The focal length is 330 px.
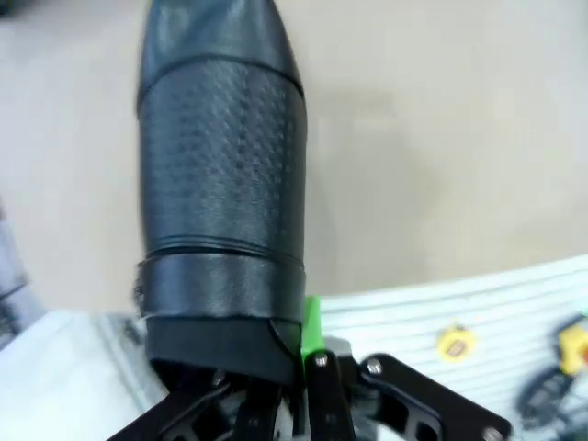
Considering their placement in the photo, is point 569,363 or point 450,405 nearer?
point 450,405

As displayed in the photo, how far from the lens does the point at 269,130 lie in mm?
115

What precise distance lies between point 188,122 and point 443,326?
485 millimetres

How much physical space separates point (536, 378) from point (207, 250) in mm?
690

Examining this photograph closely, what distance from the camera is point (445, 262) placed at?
290mm

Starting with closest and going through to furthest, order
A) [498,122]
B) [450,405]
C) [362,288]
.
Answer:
[450,405] → [498,122] → [362,288]

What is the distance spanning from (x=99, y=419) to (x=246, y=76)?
147.6 cm

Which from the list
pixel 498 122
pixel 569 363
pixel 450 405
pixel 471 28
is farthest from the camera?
pixel 569 363

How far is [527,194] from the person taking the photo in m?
0.259

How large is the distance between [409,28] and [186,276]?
0.818 feet

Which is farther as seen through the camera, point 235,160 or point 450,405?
point 235,160

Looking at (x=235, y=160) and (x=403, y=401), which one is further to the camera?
(x=235, y=160)

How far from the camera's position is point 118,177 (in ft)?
0.954

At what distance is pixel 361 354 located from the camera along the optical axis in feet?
1.635

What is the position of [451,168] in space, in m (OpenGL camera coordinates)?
(0.134, 0.049, -0.261)

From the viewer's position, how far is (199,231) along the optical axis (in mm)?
103

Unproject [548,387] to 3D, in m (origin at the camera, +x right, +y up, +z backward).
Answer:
(0.494, -0.312, -0.458)

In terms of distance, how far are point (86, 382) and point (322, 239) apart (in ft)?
4.223

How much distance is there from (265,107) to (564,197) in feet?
1.026

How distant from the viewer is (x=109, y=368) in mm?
1193

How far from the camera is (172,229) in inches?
4.11

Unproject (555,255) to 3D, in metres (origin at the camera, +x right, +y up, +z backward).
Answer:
(0.274, -0.031, -0.275)

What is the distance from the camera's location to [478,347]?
0.475 meters
